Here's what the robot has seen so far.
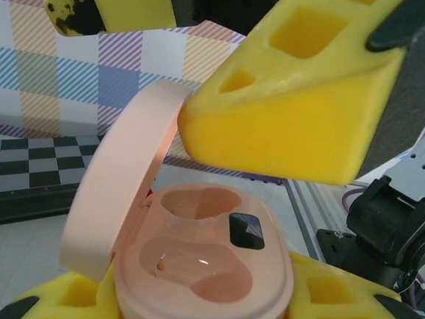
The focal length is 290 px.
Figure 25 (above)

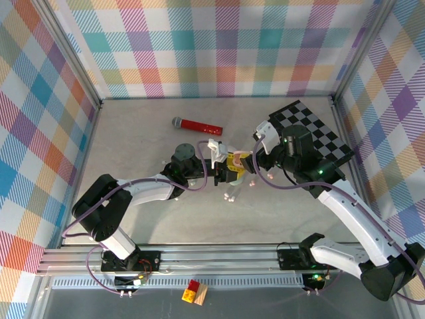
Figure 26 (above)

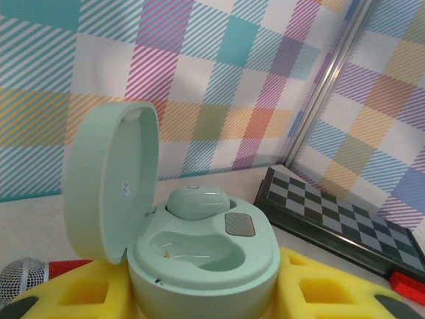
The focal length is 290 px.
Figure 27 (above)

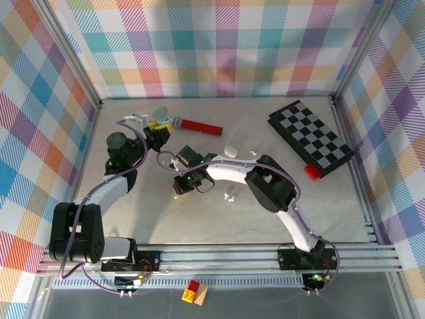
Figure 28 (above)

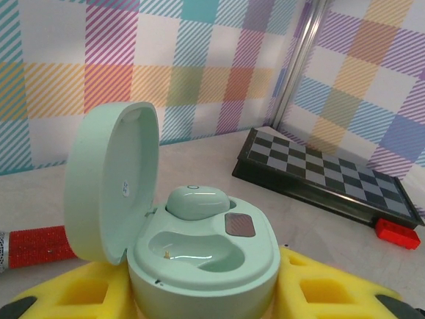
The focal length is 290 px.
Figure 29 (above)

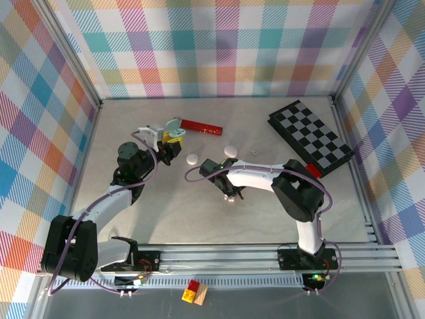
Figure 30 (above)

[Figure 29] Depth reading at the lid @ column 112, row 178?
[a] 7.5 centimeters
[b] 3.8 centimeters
[a]
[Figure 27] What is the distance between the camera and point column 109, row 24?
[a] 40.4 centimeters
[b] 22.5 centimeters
[a]
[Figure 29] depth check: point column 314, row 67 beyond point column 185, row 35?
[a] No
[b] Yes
[b]
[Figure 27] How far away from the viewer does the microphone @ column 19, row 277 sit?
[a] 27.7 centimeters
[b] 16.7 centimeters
[a]
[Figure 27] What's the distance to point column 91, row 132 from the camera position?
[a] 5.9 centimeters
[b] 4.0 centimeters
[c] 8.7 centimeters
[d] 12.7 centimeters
[a]
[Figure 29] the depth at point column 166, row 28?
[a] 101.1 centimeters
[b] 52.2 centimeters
[b]
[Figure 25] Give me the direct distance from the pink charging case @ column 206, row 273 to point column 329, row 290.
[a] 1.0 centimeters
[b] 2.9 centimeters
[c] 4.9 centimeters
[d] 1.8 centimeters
[b]
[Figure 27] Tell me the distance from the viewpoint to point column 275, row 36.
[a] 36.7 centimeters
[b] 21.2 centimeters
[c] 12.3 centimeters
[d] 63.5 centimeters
[d]
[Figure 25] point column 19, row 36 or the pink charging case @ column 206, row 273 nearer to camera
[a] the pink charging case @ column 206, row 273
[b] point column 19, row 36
[a]
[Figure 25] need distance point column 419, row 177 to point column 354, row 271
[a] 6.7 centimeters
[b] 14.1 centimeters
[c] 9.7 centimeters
[b]
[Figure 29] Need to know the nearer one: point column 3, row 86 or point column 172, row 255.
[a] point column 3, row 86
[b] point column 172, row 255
[b]
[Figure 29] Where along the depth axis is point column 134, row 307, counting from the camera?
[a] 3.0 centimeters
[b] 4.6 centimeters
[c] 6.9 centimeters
[c]
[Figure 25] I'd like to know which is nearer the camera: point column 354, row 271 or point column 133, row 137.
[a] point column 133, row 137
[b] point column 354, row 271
[a]
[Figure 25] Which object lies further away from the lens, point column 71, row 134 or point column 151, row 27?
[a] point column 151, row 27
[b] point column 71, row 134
[b]
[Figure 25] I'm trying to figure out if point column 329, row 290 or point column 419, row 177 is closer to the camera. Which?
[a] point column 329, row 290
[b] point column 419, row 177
[a]
